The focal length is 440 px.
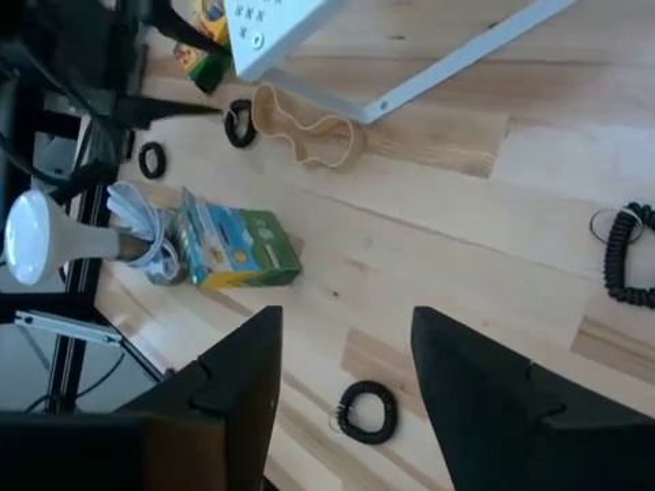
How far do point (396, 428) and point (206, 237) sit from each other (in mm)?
210

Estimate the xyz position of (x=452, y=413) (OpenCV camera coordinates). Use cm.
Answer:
(2.3, 3.2, 8.4)

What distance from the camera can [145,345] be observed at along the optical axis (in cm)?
58.3

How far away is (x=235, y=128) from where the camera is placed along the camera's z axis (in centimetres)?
48.4

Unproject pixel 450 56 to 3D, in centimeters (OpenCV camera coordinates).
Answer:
(9.0, -13.8, 32.9)

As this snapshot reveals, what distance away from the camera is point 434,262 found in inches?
12.95

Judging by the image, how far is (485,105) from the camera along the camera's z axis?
1.022 feet

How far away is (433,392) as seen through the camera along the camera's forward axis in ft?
0.306

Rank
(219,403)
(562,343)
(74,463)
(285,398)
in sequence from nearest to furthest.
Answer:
(74,463) < (219,403) < (562,343) < (285,398)

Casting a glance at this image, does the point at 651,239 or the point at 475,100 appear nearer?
the point at 651,239

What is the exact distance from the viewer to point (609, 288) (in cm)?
25.8

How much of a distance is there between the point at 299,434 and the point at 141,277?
0.333m

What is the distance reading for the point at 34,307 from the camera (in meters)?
0.633

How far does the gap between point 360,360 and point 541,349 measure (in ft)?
0.452

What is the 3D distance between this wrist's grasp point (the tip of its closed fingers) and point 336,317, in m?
0.276

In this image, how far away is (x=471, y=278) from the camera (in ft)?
1.019

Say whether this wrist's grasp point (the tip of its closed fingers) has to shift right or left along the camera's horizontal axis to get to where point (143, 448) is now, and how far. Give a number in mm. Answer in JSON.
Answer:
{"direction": "left", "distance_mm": 20}

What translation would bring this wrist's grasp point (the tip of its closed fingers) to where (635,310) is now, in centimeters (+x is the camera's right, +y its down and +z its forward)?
(16.5, 1.7, 14.3)

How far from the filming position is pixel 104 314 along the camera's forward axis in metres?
0.667

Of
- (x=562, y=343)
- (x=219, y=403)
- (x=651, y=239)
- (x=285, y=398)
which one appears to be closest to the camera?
(x=219, y=403)

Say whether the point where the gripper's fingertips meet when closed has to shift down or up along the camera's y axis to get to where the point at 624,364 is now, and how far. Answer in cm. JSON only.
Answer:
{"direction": "down", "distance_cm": 4.8}

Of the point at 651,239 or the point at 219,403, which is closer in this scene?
the point at 219,403

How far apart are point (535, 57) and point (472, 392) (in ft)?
0.930

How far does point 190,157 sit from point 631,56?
44.1cm

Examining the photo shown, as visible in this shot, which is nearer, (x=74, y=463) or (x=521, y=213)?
(x=74, y=463)

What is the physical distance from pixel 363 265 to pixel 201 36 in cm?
24.4

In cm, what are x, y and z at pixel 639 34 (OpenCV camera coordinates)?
(17.6, -11.9, 25.8)
